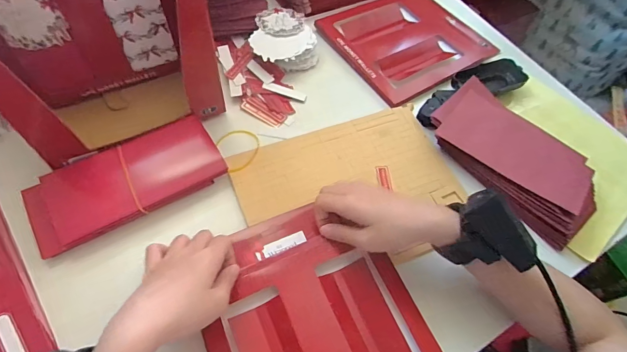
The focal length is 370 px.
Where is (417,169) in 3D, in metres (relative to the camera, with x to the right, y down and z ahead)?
(0.130, -0.008, 0.460)

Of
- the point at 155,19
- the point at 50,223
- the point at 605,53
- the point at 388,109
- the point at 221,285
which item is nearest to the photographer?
the point at 221,285

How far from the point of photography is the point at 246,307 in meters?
0.35

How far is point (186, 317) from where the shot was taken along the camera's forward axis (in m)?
0.29

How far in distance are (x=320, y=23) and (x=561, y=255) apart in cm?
45.6

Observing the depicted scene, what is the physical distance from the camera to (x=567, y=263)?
420 mm

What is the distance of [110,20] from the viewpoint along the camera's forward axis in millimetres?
422

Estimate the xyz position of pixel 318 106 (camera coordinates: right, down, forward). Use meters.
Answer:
(0.007, -0.096, 0.507)

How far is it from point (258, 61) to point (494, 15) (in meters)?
1.10

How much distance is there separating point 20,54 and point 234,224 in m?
0.29

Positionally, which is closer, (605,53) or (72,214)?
(72,214)

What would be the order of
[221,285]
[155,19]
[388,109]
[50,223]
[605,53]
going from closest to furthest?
[221,285] < [50,223] < [155,19] < [388,109] < [605,53]

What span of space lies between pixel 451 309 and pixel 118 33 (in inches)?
19.69

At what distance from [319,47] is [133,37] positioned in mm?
251

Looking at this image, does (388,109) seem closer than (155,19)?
No

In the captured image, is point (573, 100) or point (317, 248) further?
point (573, 100)

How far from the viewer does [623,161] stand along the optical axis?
49.0cm

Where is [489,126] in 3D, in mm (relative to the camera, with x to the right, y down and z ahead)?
(229, -64, 476)

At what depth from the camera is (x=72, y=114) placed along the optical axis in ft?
1.51

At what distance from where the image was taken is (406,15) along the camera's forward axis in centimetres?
62.3

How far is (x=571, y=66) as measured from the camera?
118.2cm

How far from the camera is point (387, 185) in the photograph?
443 mm

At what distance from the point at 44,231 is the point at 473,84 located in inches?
20.57
